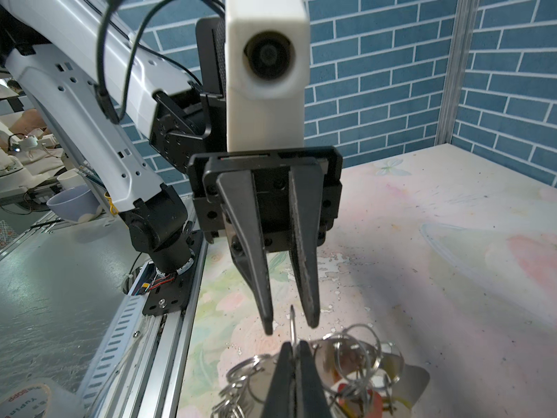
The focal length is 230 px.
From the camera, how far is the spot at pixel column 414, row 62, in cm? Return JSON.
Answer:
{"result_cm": 63.0}
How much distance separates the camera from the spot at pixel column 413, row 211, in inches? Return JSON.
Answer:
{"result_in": 18.3}
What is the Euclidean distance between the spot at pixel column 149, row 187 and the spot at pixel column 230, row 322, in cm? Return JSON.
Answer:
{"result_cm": 22.4}
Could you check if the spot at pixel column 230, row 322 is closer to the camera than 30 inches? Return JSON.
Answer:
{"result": true}
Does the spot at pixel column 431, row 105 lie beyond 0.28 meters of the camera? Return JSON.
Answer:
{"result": true}
